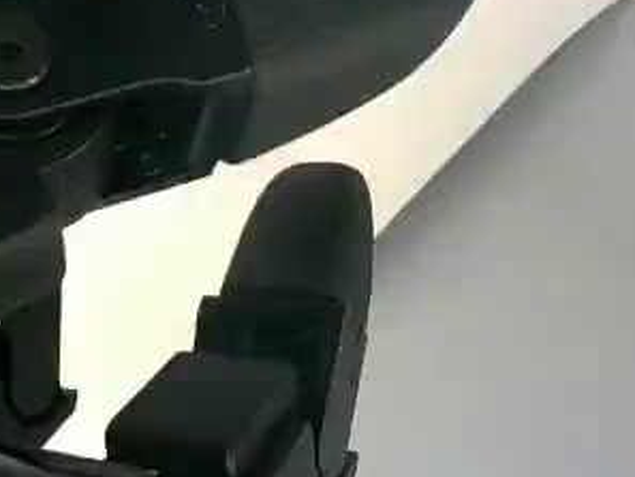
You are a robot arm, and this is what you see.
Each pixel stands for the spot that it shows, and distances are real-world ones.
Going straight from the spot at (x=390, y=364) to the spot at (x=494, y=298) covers 8.1cm.
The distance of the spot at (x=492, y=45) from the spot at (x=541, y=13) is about 4.6cm.
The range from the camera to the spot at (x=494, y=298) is 56.5cm.
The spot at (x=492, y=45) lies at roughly 52.8cm from the camera.
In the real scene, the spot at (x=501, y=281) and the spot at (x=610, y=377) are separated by 9.2cm, point to point.
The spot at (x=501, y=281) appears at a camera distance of 57.0cm.
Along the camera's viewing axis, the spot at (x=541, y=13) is 54.9cm out.
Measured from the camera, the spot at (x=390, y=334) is 57.1cm away.
